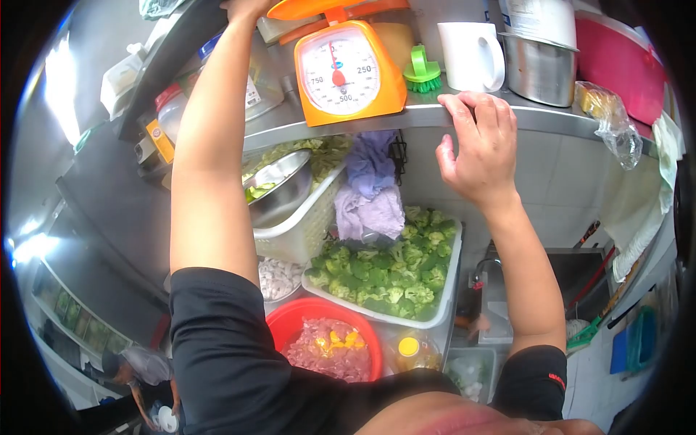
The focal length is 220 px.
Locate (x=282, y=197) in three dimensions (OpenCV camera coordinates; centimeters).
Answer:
(-10.5, -1.9, 33.0)

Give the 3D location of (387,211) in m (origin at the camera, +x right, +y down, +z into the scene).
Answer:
(0.064, 0.004, 0.398)

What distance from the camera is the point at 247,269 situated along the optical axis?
176 millimetres

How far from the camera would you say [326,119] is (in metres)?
0.26

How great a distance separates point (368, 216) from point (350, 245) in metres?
0.28

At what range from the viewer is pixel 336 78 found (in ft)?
0.73

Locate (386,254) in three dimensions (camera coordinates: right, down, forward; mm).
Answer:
(93, 119, 580)

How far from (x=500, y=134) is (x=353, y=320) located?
0.65m

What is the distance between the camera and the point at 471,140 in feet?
0.64

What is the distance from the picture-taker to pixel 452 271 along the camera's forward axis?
0.51m

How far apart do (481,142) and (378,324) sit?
706 millimetres

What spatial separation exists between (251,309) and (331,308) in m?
0.58

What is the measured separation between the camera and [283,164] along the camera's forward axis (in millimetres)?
398

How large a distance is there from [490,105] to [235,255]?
276 millimetres

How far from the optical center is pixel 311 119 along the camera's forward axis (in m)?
0.26

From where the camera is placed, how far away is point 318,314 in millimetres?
720

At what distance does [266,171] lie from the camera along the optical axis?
431 millimetres
